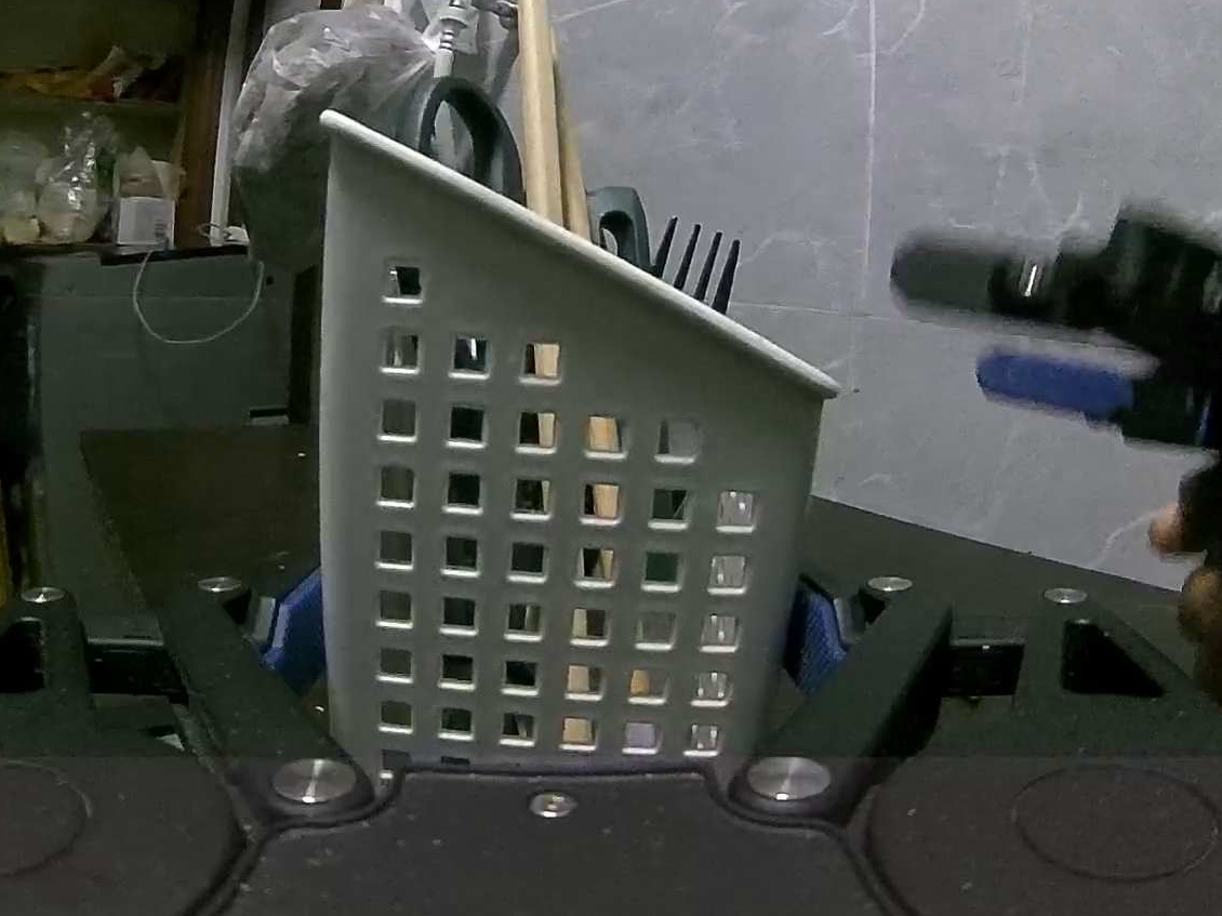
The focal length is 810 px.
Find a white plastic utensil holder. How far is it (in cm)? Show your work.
Position in the image: (567, 527)
Endpoints: (321, 441), (817, 447)
Size in the image = √((817 − 321)² + (447 − 441)²) = 496 px
Real size ≈ 7.2 cm
Depth = focal length × real size ÷ size in the image = 810 × 7.2 ÷ 496 = 11.8 cm
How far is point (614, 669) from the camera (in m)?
0.117
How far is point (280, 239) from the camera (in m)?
0.861
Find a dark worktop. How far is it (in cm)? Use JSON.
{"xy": [186, 504], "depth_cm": 45.6}
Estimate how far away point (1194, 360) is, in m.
0.148
